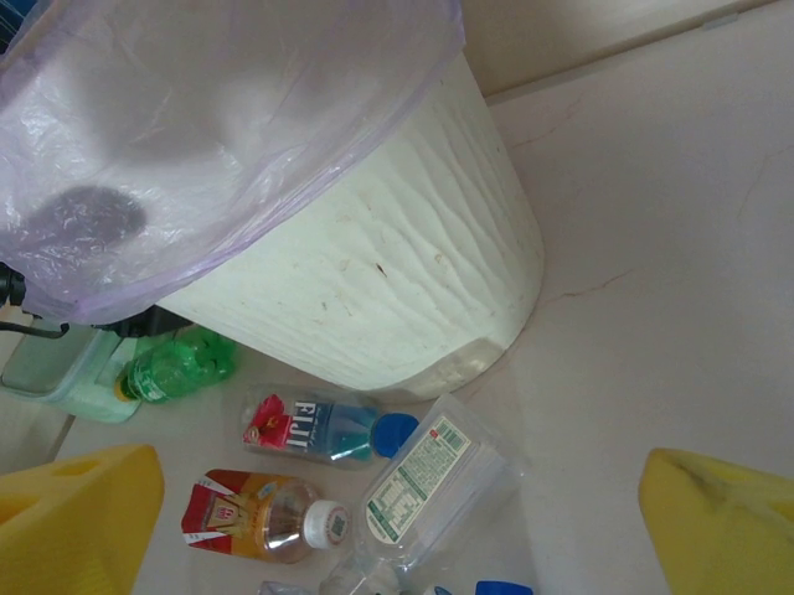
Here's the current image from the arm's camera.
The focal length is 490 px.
> left/right distance from the fingertips to the Fiji bottle at pixel (316,427)
(in mm) Roughly is fine.
58 left
> Is the red-labelled bottle at pixel (254,515) leftward or rightward of the gripper?
left
> The bin at pixel (361,285) sideways from the fingers: how far, in mm? Roughly is fine.
19 left
> In the hand cam, gripper up or down to aim squarely at the red-labelled bottle at pixel (254,515)?
down
